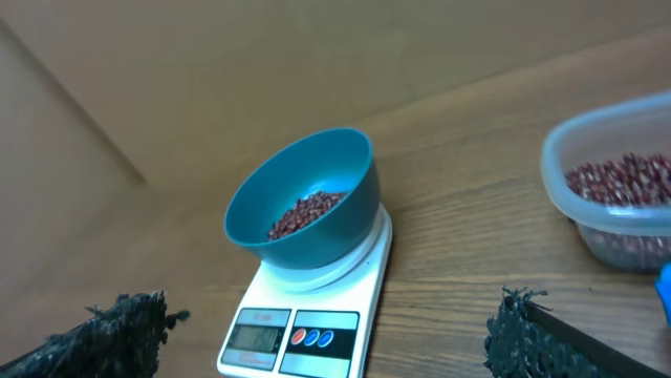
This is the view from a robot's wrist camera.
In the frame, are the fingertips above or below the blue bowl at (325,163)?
Below
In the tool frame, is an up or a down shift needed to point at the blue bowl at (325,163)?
Down
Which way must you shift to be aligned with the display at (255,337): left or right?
Left
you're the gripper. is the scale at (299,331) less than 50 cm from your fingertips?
Yes
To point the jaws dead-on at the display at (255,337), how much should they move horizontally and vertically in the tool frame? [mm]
Left 75 mm, down 195 mm
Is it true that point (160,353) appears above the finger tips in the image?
No
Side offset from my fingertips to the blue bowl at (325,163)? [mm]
Left 10 mm
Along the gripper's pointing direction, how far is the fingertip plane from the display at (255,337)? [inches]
Approximately 6.5 in
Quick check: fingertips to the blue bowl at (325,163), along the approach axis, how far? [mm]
Approximately 312 mm
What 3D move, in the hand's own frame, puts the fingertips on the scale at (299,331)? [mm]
Left 31 mm, down 174 mm, forward 153 mm
